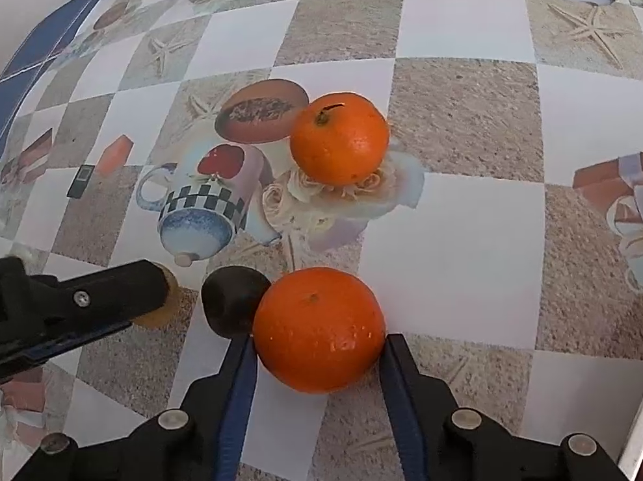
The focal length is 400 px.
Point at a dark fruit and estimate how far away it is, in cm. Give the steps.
Location: (233, 300)
Edges: (216, 333), (244, 266)
Size in the image = √((244 − 216)² + (333 − 266)²) = 73 px
Actual size ≈ 2.7 cm
Distance = focal length × actual size ÷ size in the image = 400 × 2.7 ÷ 73 = 14.8 cm
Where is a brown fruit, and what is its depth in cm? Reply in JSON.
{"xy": [162, 309], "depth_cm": 14.2}
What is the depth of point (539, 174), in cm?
13.1
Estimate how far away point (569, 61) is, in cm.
14.0
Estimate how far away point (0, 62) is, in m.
0.623
